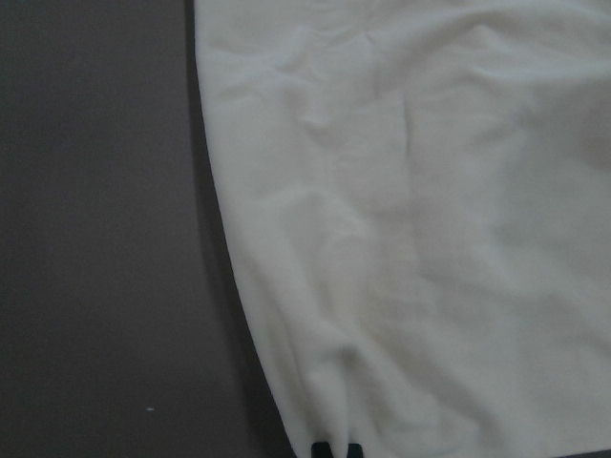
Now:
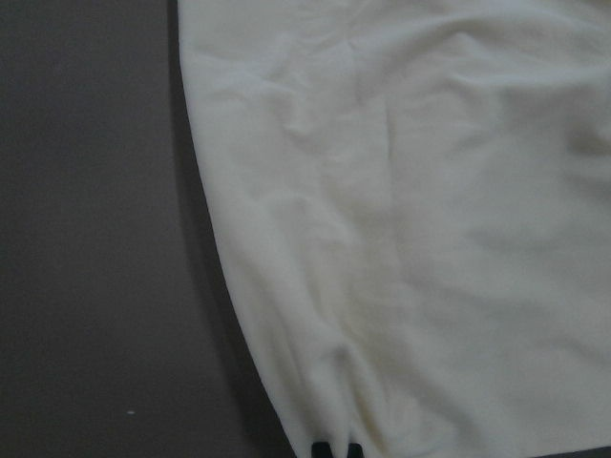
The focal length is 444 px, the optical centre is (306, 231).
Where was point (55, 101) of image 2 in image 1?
[69, 96]
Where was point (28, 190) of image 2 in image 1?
[41, 186]
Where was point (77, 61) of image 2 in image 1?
[91, 55]
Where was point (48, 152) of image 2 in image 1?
[61, 147]
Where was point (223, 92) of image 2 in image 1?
[239, 86]
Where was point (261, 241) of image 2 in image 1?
[279, 238]
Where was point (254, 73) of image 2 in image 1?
[270, 67]
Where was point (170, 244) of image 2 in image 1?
[186, 241]
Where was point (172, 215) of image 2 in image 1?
[187, 211]
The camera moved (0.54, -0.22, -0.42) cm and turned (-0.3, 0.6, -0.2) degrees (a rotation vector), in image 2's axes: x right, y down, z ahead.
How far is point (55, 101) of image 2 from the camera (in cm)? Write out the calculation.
Match in image 1: (69, 96)
Lens distortion: small
Corrected for the turn = (69, 96) rotated by (0.3, -0.6, 0.2) degrees = (63, 92)
Parallax in y = 92 − 101 = -9 px, too small to triangulate
Estimated depth ≈ 17.5 cm
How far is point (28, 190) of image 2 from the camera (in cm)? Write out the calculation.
Match in image 1: (41, 186)
Lens distortion: small
Corrected for the turn = (41, 186) rotated by (0.3, -0.6, 0.2) degrees = (35, 182)
Parallax in y = 182 − 190 = -8 px, too small to triangulate
Estimated depth ≈ 16.7 cm
